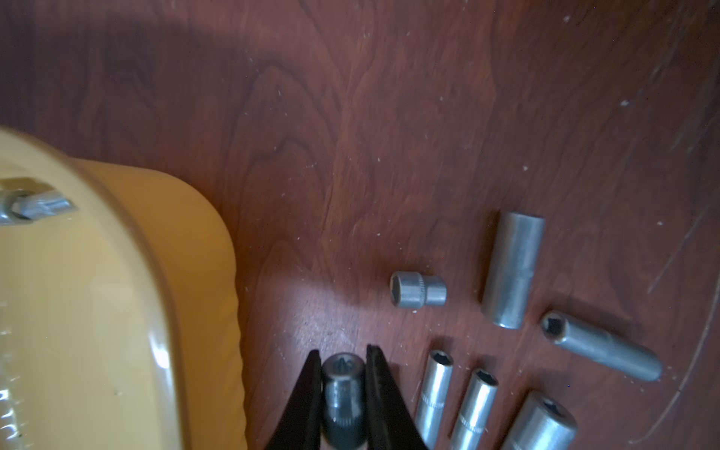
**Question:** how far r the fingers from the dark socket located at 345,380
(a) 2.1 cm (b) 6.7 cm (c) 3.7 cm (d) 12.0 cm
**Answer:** (a)

